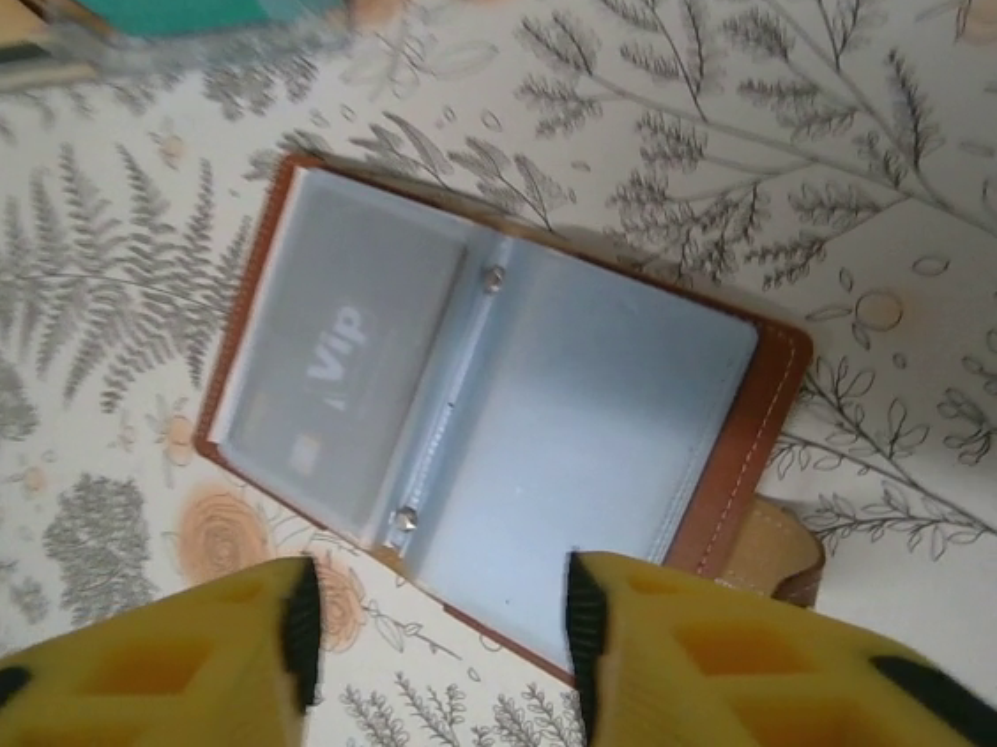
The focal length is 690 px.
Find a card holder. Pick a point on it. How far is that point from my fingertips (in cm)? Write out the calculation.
Where the fingertips would meet: at (445, 585), depth ~ 9.3 cm
Card holder: at (476, 401), depth ~ 18.2 cm
Ahead = object depth - fingertip depth = 18.2 - 9.3 = 8.9 cm
Right of the fingertips ~ 0.9 cm
Down from the fingertips ~ -1.5 cm
Total distance = sqrt(ahead**2 + right**2 + down**2) = sqrt(8.9**2 + 0.9**2 + (-1.5)**2) = 9.1 cm
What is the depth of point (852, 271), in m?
0.16
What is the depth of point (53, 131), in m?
0.27
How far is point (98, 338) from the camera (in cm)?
25.7
